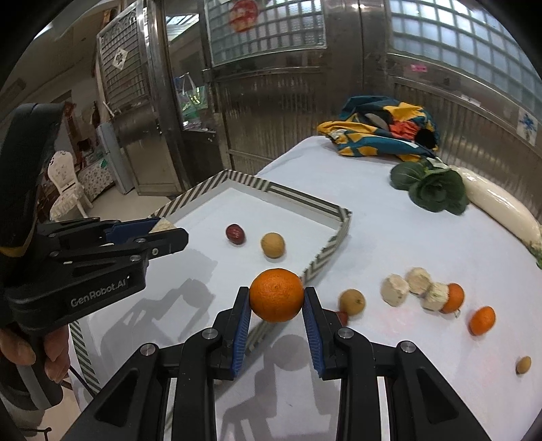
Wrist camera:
**Question:** What depth would a depth sensor at the camera report for the point at column 402, row 234? Answer in cm.
**Answer:** About 24.6 cm

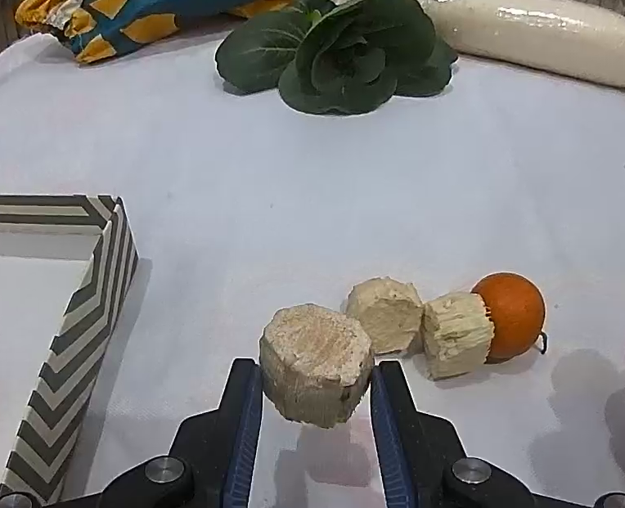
**Question:** What depth would a depth sensor at the camera report for the point at column 57, row 302? Answer in cm.
**Answer:** About 19.4 cm

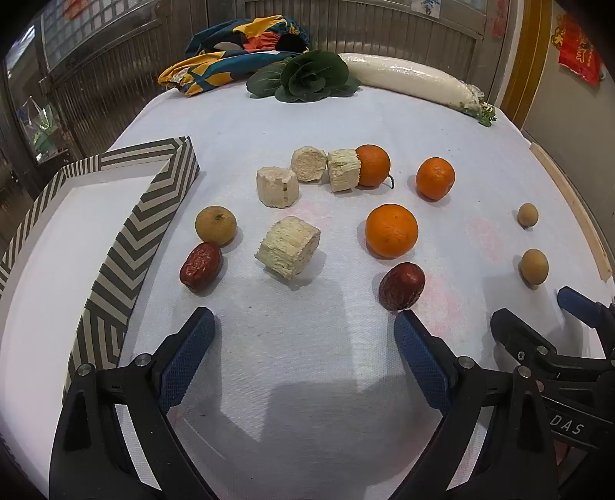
**Question:** What depth would a depth sensor at the camera report for the point at column 162, row 325? Answer in cm.
**Answer:** About 11.1 cm

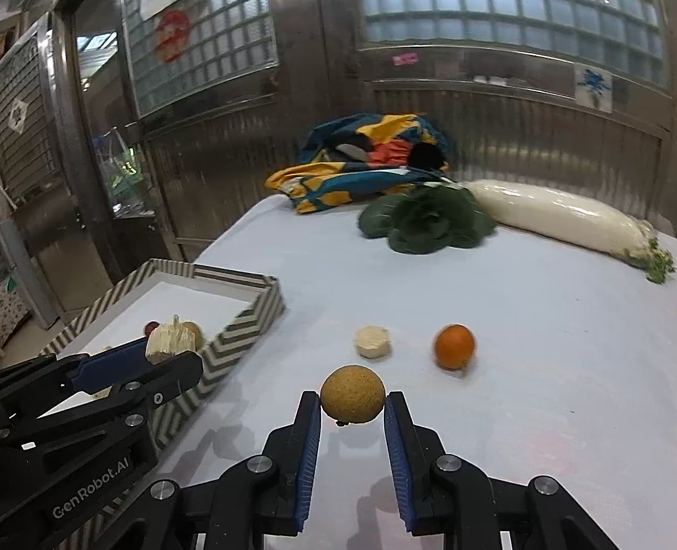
**Question:** What depth would a depth sensor at the camera report for the point at column 140, row 256? Answer in cm.
**Answer:** About 160.9 cm

